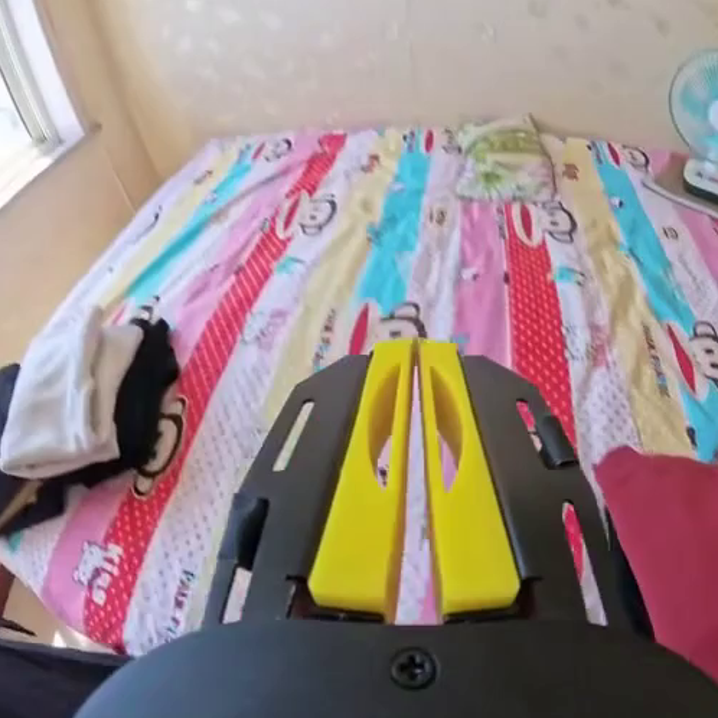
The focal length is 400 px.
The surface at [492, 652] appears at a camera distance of 45 mm.
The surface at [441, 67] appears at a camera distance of 1313 mm.
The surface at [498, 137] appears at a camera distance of 1235 mm.
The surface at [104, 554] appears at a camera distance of 681 mm.
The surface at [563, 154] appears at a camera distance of 1268 mm.
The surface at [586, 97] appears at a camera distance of 1204 mm.
